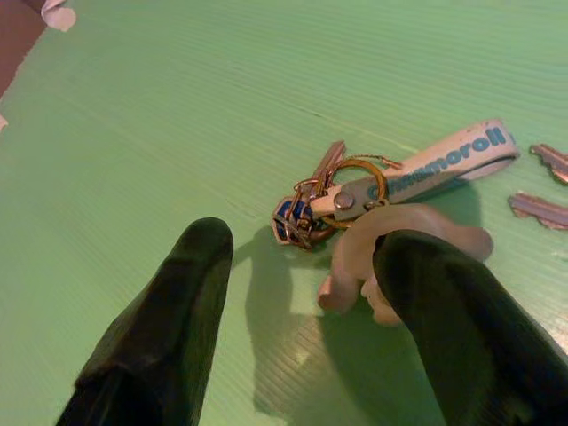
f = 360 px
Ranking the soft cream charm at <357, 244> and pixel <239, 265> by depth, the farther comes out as pixel <239, 265>.
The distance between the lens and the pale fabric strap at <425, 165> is 12.3 cm.
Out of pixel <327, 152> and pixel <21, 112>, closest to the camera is pixel <327, 152>.
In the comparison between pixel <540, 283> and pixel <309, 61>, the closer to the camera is pixel <540, 283>.
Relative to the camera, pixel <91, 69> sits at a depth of 25.7 cm.
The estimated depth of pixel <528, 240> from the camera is 11.8 cm.
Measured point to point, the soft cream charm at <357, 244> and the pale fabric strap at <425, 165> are 3.7 cm apart.
